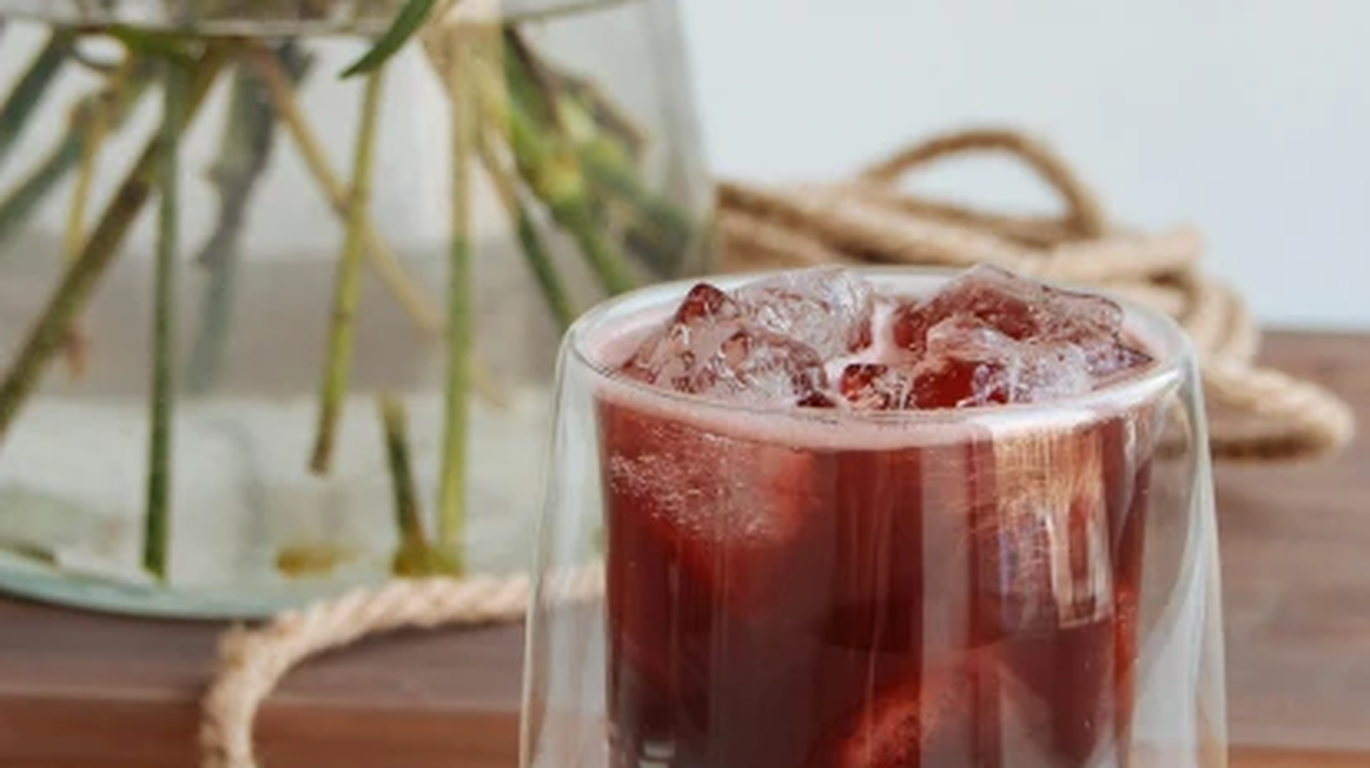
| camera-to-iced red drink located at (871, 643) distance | 50.8 cm |
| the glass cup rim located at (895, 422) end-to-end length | 7.8 cm |
